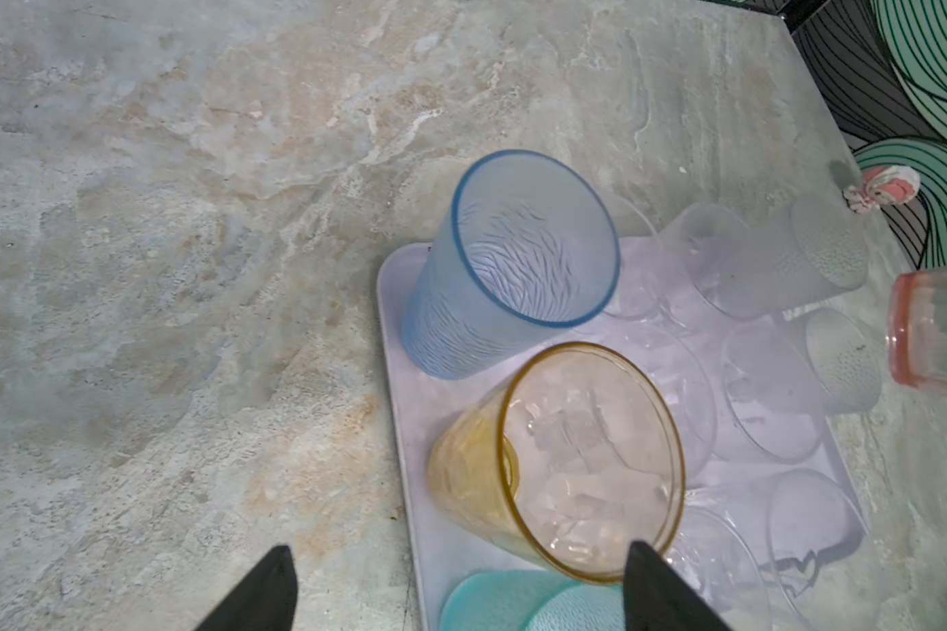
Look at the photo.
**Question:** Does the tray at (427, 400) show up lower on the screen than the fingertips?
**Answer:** No.

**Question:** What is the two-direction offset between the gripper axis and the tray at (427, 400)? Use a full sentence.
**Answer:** Aligning the claw with the tray at (427, 400) in gripper coordinates takes 2.0 cm to the left and 10.6 cm down.

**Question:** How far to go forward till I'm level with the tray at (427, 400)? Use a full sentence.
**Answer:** The approach depth from the fingertips to the tray at (427, 400) is about 18.5 cm.

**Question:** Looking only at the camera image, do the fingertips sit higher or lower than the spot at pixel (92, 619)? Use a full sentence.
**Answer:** The fingertips are higher in the camera image.

